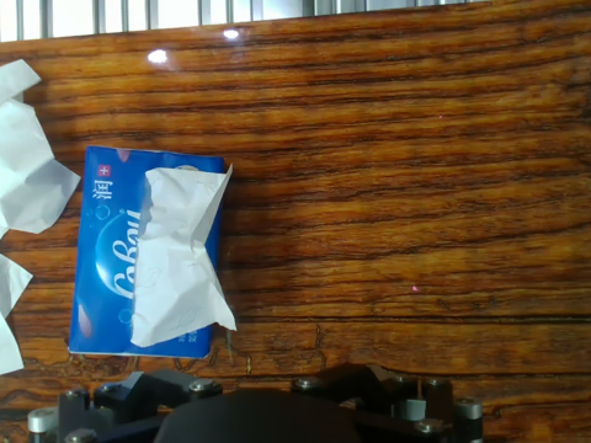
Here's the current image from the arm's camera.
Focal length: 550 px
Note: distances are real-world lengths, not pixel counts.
distance the spot at column 534, row 334 to the spot at column 67, row 150: 379 mm
distance the spot at column 488, row 176 to the spot at column 69, row 163: 317 mm
distance the spot at column 402, row 150 to the spot at column 251, row 320: 172 mm
the spot at column 69, row 163 distance to camera: 411 mm
